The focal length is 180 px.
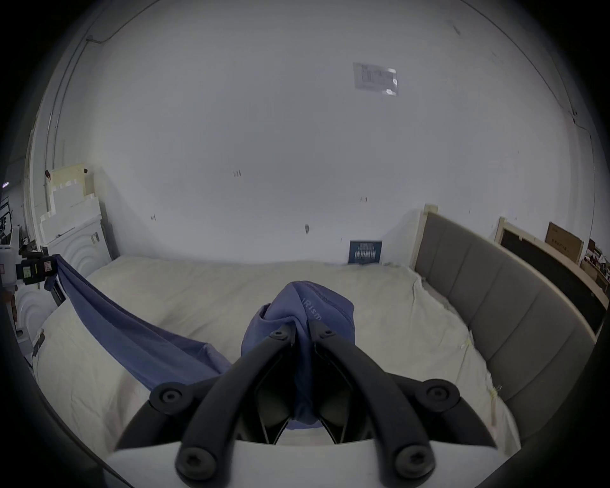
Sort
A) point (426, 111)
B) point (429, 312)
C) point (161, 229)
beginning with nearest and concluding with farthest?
point (429, 312), point (426, 111), point (161, 229)

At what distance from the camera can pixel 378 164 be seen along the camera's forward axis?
0.749 meters

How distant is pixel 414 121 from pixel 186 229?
4.431ft

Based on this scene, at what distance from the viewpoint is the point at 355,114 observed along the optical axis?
0.663 m

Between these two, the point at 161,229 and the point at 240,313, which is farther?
the point at 161,229

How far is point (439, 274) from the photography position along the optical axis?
0.605m

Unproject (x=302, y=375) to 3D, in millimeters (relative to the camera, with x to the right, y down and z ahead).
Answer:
(-2, 73, 84)

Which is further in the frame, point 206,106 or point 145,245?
point 145,245

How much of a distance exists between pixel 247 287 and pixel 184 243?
1.848 feet

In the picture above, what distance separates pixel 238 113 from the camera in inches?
26.34

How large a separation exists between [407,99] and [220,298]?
1235 mm

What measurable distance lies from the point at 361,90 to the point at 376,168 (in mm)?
394

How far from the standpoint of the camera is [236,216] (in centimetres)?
86.4

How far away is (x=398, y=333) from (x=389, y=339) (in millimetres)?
37

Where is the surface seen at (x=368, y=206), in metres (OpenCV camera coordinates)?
(0.303, -0.186, 0.829)

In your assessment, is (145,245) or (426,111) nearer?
(426,111)

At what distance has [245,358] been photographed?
6.6cm

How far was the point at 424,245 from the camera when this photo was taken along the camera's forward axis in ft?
2.420

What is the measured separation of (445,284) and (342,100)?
2.936 feet

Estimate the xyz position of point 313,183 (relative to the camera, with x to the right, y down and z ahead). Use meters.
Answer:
(0.036, -0.279, 0.800)

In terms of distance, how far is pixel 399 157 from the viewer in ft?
2.386

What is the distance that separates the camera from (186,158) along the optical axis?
74.7cm

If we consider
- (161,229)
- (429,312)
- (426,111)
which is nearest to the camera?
(429,312)
